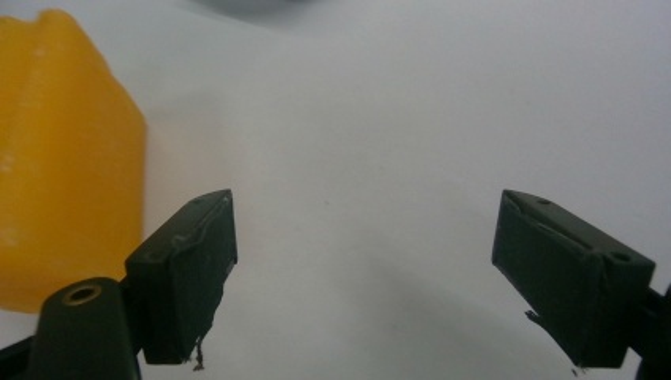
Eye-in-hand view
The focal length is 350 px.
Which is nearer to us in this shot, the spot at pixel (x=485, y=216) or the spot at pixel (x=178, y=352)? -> The spot at pixel (x=178, y=352).
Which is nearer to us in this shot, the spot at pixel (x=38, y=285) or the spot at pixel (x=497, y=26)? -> The spot at pixel (x=38, y=285).
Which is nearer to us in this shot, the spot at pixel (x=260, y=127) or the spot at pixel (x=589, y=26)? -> The spot at pixel (x=260, y=127).
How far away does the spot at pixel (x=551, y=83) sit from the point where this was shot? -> 0.192 metres.
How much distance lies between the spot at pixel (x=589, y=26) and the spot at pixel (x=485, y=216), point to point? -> 0.162 metres.
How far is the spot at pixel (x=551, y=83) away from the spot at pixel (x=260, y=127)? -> 0.164 metres.
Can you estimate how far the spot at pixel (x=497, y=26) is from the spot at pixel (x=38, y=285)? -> 0.263 metres.
